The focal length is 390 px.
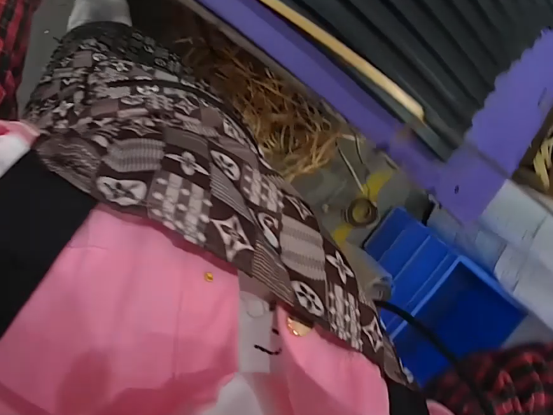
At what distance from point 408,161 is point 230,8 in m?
0.354

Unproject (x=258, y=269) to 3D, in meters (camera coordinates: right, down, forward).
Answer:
(-0.008, 0.027, 0.167)

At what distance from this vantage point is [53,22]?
37.33 inches

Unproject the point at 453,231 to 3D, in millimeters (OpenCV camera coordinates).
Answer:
(742, 113, 1524)

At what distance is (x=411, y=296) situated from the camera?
125.3 cm

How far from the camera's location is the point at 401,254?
1.371m

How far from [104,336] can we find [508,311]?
2.034m

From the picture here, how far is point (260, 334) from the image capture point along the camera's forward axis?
183mm

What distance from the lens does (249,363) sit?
0.180m

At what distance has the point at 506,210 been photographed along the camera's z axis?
128.1cm

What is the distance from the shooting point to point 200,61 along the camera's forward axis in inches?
42.19

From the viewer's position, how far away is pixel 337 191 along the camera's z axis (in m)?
1.421

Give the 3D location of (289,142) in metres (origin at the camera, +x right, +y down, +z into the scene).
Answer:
(0.043, -0.210, 1.255)

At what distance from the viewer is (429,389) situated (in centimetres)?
31.8
